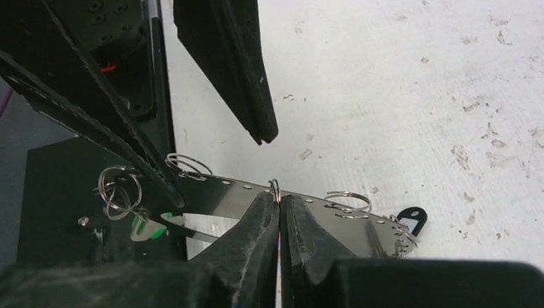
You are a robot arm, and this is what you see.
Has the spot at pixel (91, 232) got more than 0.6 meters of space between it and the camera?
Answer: No
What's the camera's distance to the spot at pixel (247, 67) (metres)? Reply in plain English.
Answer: Around 0.142 meters.
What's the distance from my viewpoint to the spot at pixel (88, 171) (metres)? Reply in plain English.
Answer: Roughly 0.322 meters from the viewpoint.
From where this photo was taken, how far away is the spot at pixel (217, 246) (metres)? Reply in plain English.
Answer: Somewhere near 0.089 meters.
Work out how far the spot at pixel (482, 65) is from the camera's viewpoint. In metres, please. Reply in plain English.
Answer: Roughly 0.317 meters from the viewpoint.
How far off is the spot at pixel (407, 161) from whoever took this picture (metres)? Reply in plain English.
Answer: Maybe 0.284 meters.
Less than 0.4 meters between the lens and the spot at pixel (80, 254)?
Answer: Yes
